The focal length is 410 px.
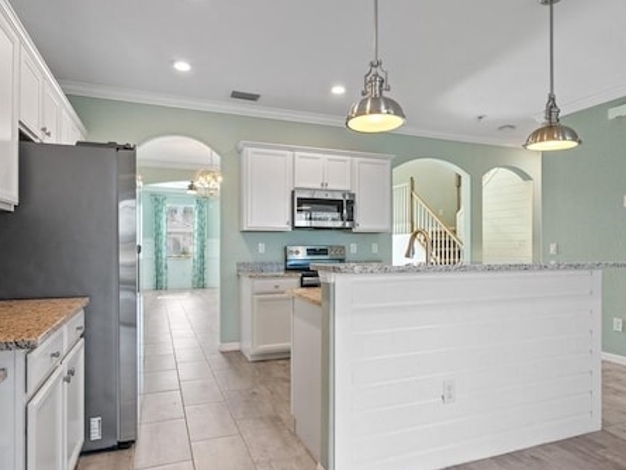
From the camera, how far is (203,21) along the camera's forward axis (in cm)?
306

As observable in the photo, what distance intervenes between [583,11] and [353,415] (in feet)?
10.3

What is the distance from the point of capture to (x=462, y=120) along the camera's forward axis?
5.40 meters

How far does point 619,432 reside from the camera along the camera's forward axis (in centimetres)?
260

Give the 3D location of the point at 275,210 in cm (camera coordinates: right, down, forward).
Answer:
(-43, -28, 471)

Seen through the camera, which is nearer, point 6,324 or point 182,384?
point 6,324

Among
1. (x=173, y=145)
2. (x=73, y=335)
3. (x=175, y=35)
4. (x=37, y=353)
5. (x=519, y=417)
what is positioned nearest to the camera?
(x=37, y=353)

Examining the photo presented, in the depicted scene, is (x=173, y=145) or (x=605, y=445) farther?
(x=173, y=145)

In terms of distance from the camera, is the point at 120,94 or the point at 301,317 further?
the point at 120,94

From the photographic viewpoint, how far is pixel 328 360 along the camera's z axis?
78.8 inches

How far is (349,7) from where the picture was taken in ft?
9.41

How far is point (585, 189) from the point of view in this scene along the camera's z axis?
456cm

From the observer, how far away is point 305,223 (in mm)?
4803

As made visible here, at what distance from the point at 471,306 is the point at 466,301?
0.17 ft

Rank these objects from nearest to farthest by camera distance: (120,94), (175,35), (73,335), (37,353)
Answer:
(37,353) → (73,335) → (175,35) → (120,94)

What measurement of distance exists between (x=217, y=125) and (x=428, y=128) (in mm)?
2907

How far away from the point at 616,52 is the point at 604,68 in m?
0.31

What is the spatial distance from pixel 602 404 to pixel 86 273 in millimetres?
3777

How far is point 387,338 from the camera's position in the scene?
208 centimetres

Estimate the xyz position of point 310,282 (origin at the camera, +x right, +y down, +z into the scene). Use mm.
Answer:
(-29, 527, 4508)

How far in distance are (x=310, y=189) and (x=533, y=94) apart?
2671 mm

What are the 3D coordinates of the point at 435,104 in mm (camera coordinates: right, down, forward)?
(1439, -1521, 4835)

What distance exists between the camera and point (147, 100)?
4.49 metres
